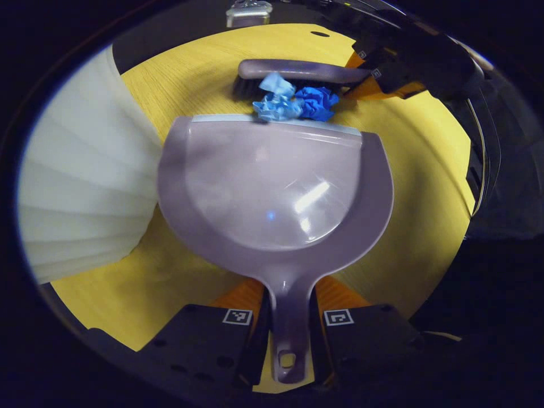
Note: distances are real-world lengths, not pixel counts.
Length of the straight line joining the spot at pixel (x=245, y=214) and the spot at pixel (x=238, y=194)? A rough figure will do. 21 millimeters
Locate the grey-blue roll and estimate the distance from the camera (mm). No grey-blue roll in view, so I can't say.
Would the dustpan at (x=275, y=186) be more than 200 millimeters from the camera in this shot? No
